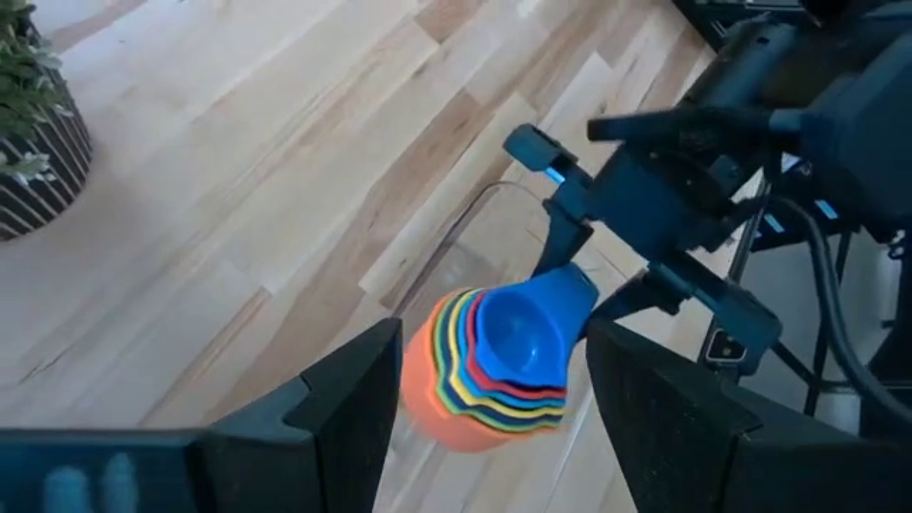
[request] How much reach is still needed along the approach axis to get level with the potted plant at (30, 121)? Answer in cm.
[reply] about 10.1 centimeters
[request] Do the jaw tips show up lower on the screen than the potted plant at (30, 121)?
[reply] yes
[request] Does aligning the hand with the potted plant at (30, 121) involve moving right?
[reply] no
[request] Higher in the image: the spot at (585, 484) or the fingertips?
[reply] the fingertips
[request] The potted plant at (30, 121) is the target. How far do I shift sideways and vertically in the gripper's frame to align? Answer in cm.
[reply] 18.9 centimeters to the left, then 4.5 centimeters up
